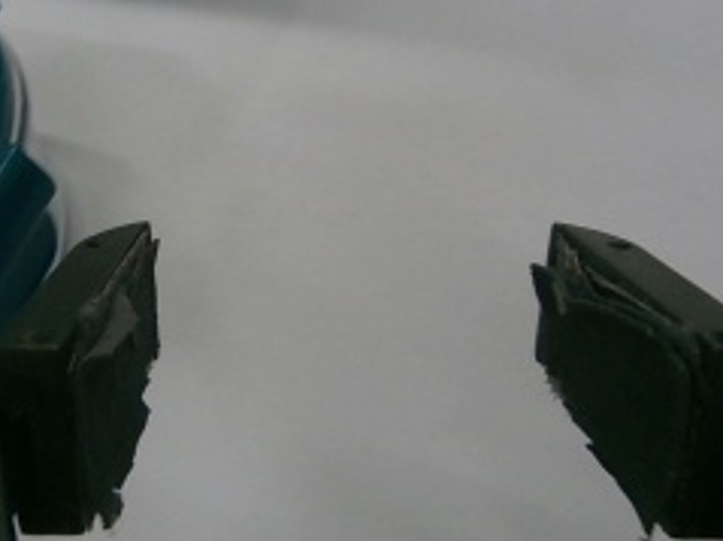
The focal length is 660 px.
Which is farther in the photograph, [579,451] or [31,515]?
[579,451]

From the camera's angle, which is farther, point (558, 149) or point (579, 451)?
point (558, 149)

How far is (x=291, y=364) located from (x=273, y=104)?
0.318 feet

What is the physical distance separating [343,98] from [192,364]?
105mm

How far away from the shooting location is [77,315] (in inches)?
2.85

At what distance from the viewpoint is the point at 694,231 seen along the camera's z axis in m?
0.20

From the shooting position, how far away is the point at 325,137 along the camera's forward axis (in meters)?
0.22

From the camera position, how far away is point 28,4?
27.2 cm

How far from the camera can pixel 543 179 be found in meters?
0.21

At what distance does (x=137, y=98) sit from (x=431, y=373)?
0.494ft

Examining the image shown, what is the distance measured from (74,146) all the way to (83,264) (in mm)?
170

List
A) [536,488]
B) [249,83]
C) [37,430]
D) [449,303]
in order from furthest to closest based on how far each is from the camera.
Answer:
[249,83]
[449,303]
[536,488]
[37,430]

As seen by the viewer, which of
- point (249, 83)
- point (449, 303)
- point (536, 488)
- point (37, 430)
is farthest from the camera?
point (249, 83)

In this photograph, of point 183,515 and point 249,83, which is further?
point 249,83

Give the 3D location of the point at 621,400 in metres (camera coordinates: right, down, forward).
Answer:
(0.031, 0.016, 0.084)

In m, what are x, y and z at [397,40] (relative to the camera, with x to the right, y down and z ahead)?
(0.013, -0.084, 0.238)

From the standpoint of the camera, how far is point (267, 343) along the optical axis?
19.2cm

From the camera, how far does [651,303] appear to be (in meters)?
0.08

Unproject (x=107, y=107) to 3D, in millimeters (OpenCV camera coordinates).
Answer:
(-97, -62, 240)

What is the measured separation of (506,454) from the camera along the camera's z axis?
0.17 meters

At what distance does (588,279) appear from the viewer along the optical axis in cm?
9.2

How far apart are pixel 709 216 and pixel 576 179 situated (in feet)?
0.12

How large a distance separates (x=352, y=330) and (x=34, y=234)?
0.298 feet
